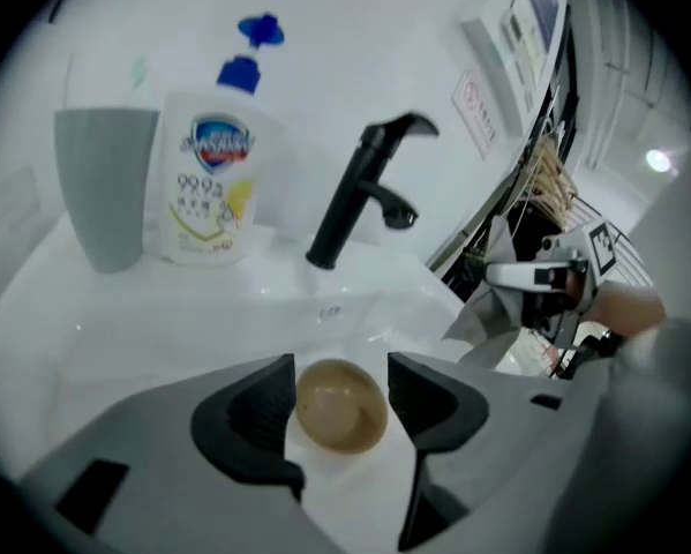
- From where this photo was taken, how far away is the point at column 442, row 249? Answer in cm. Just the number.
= 58.1
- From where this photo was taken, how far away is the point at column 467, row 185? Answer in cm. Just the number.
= 42.6
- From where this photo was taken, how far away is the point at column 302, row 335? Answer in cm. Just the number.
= 22.1
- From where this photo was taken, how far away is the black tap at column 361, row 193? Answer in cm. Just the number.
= 17.4
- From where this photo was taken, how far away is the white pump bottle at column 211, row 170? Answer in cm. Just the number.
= 9.0
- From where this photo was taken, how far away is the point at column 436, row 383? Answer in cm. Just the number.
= 5.3
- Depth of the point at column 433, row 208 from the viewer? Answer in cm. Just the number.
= 42.1
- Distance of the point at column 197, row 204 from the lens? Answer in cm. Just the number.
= 9.9
